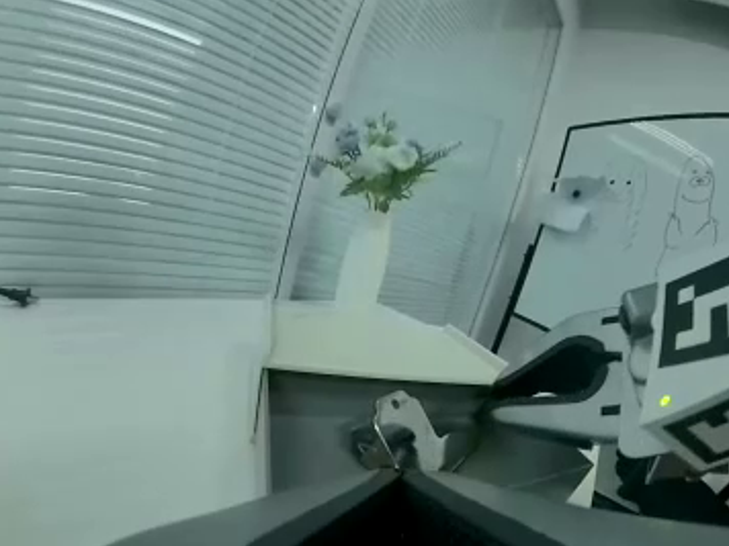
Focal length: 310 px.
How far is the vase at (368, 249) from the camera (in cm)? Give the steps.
Actual span ≈ 15.3 cm
Edge pixels: (355, 303), (377, 212)
Span in pixels = √((377 - 355)² + (303 - 212)²) = 94 px
Depth = focal length × actual span / span in pixels = 310 × 15.3 / 94 = 50.5 cm
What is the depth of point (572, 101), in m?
1.318
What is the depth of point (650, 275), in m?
0.826
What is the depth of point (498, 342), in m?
1.406
